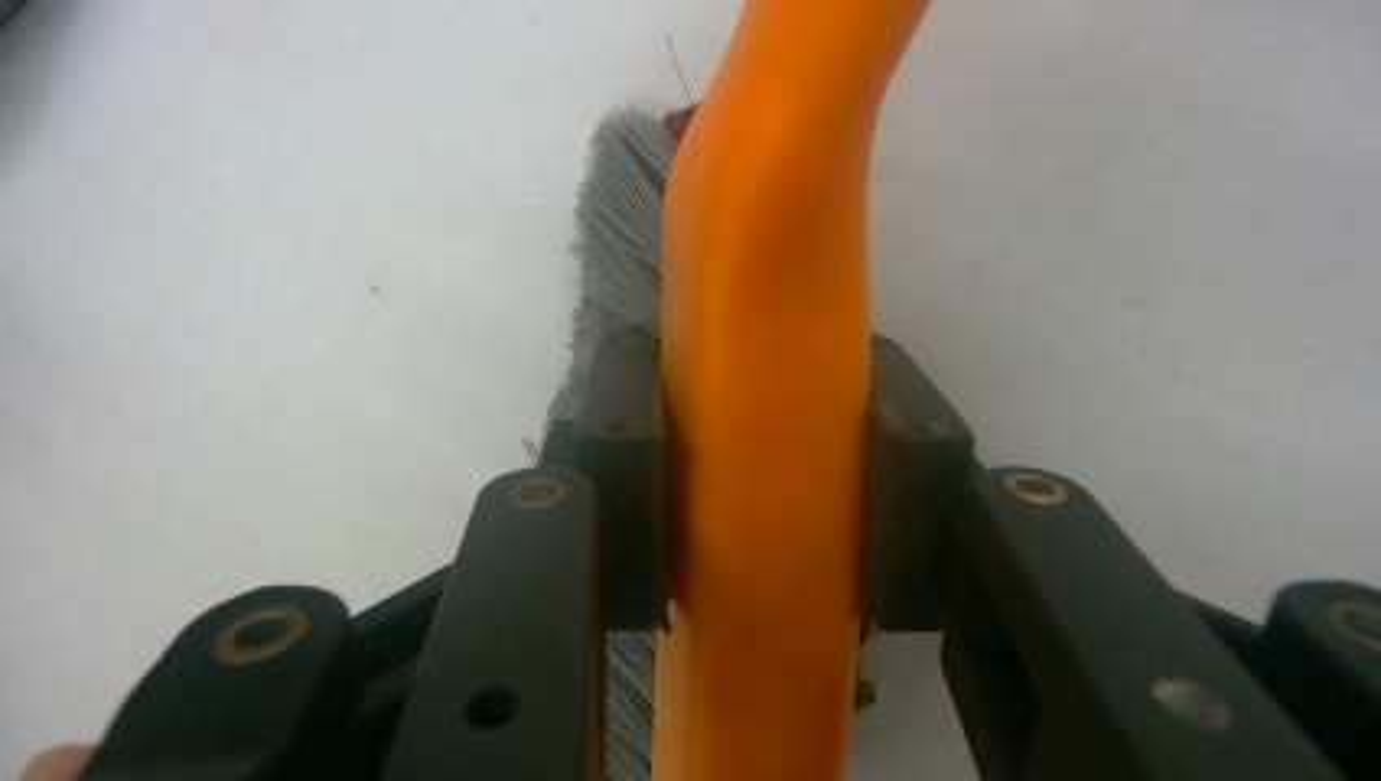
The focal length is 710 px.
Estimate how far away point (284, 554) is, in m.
0.171
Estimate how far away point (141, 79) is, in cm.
18.3
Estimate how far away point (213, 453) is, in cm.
17.9
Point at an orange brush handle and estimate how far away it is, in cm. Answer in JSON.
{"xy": [763, 284], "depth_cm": 7.2}
